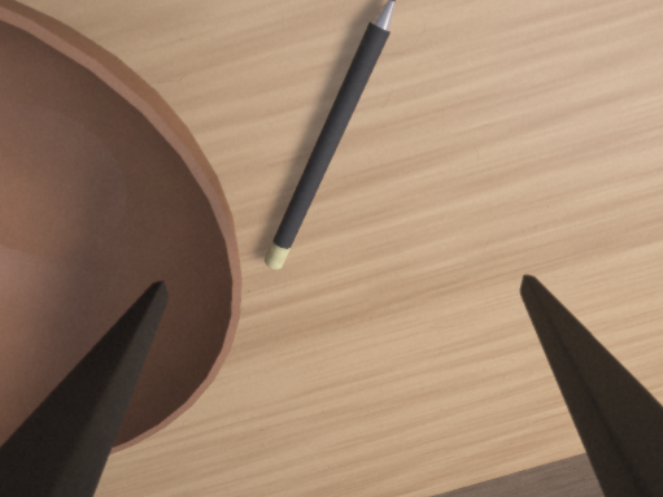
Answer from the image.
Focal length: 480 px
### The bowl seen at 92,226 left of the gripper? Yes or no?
Yes.

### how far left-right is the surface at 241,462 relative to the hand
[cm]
Left: 6.8 cm.

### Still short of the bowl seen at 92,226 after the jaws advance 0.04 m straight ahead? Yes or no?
Yes.

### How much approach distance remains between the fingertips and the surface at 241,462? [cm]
7.8 cm.

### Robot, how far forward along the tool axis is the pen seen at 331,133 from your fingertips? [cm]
9.5 cm.

